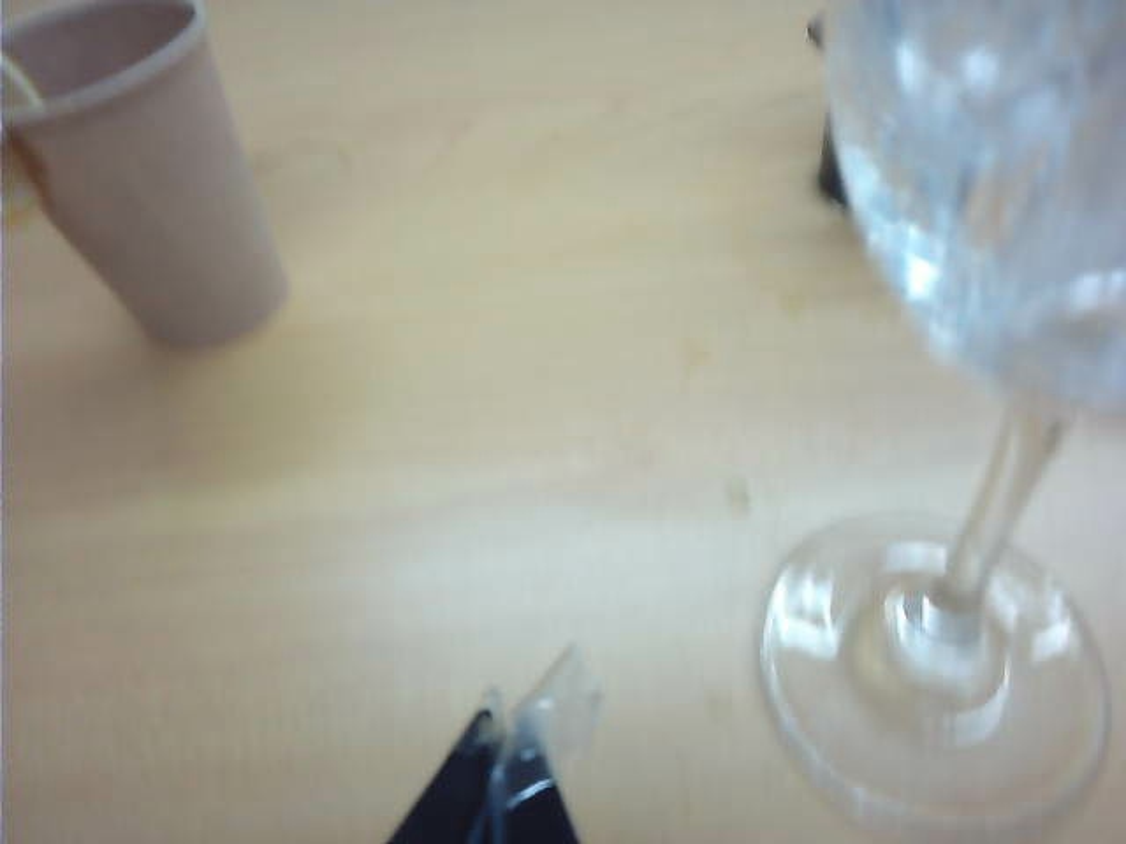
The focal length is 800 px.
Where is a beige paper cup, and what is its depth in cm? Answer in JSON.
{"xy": [150, 167], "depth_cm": 23.0}
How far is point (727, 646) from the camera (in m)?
0.191
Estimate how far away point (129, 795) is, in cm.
18.5
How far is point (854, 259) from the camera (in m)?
0.277
